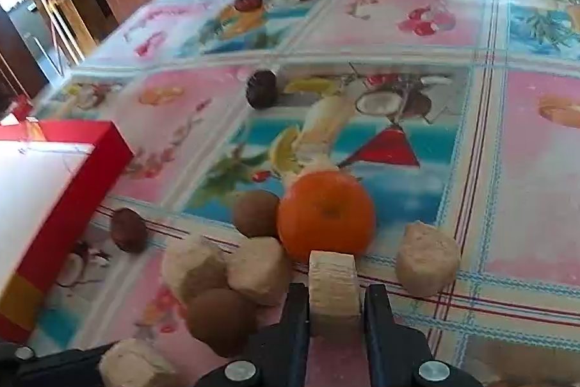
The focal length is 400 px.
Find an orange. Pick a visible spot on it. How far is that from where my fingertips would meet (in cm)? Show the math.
Where the fingertips would meet: pixel (339, 302), depth ≈ 12.9 cm
Orange: pixel (326, 216), depth ≈ 13.3 cm
Ahead = object depth - fingertip depth = 13.3 - 12.9 = 0.4 cm
Right of the fingertips ≈ -0.4 cm
Down from the fingertips ≈ -2.8 cm
Distance = √(ahead² + right² + down²) = √(0.4² + (-0.4)² + (-2.8)²) = 2.9 cm
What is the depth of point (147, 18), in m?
0.422
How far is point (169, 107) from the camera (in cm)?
26.3
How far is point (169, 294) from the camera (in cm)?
15.8
